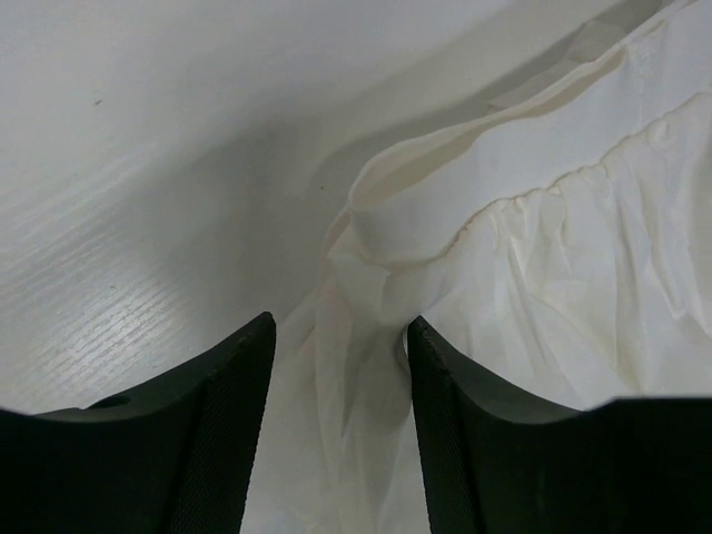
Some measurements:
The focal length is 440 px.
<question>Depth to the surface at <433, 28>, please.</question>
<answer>7in</answer>
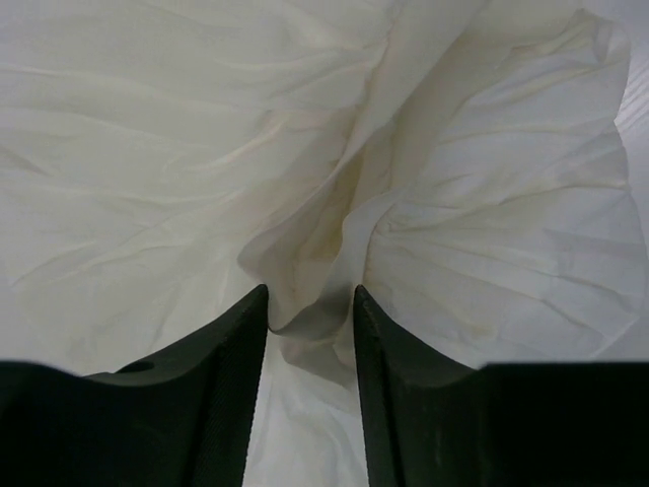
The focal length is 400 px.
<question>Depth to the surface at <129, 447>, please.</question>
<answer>2in</answer>
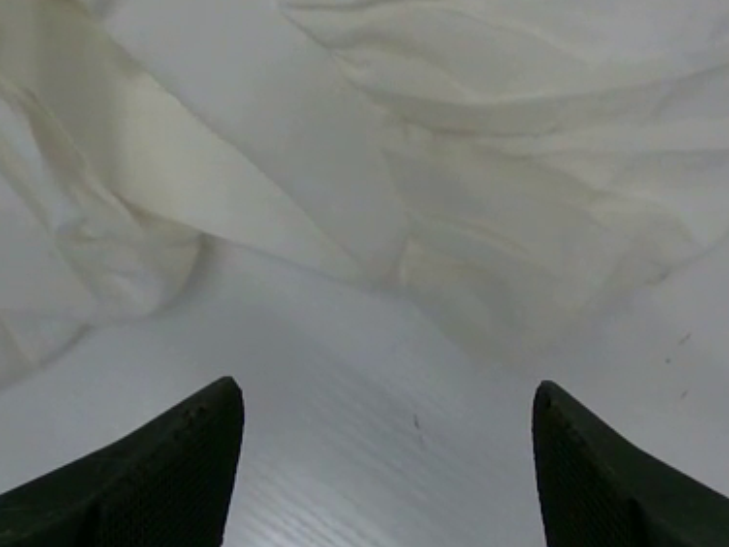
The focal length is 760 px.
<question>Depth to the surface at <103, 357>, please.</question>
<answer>10in</answer>
